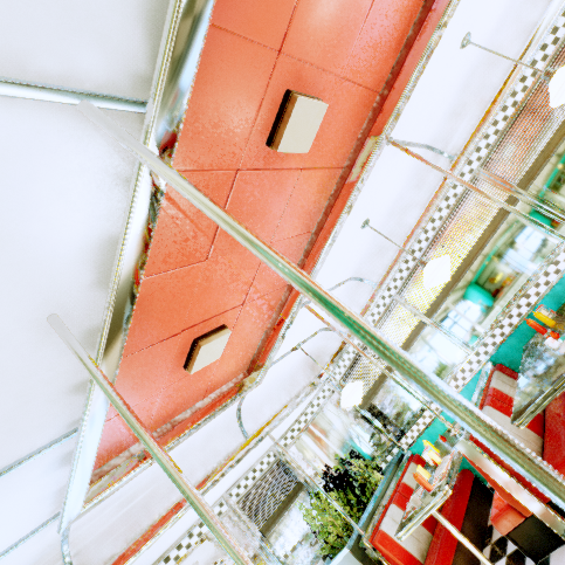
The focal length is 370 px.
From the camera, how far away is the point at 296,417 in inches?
254

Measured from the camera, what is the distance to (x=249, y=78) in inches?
70.0

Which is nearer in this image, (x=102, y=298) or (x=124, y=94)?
(x=124, y=94)

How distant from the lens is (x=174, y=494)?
4149 mm

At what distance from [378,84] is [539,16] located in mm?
2312

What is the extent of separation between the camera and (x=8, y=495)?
7.78 ft

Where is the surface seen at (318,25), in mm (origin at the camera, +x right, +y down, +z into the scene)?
(195, -1378, 1864)

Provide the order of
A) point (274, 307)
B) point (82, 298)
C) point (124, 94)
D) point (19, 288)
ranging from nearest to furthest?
1. point (124, 94)
2. point (19, 288)
3. point (82, 298)
4. point (274, 307)

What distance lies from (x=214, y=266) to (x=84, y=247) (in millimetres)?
1108

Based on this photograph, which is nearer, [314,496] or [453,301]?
[453,301]

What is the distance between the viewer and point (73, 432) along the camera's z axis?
2412 mm

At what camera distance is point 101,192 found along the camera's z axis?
148 cm

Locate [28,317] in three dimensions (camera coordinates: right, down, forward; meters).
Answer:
(-1.03, 0.13, 1.64)

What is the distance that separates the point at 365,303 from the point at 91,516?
3.80 m

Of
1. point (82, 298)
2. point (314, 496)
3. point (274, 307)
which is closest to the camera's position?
point (82, 298)

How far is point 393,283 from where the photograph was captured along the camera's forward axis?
5.23 metres

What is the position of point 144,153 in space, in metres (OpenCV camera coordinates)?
(-0.38, -0.37, 1.05)

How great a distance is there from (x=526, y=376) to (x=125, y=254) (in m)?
3.76

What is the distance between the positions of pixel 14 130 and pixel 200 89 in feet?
2.51

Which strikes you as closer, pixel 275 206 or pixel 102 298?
pixel 102 298

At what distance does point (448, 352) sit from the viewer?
199 inches

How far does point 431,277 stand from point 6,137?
3.47 meters

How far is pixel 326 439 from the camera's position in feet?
21.1
